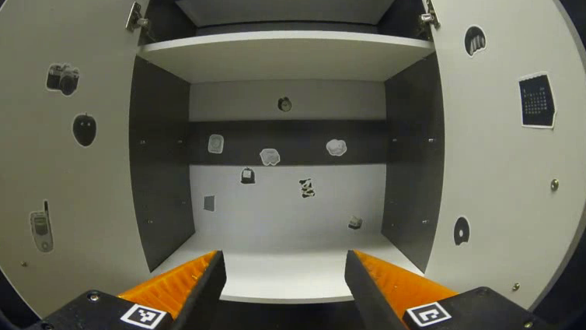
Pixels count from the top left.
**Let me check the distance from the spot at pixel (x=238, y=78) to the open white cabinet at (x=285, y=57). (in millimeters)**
Close to 178 millimeters.

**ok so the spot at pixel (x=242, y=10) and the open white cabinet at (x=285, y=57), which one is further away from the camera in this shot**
It would be the spot at pixel (x=242, y=10).

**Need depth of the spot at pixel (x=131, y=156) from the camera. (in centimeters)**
It's 32.4 centimeters away.

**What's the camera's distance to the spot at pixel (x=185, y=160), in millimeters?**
Somewhere near 553 millimeters.

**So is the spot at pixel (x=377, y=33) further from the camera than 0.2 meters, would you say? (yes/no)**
yes

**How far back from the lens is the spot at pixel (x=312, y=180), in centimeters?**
The camera is 58.3 centimeters from the spot at pixel (x=312, y=180).

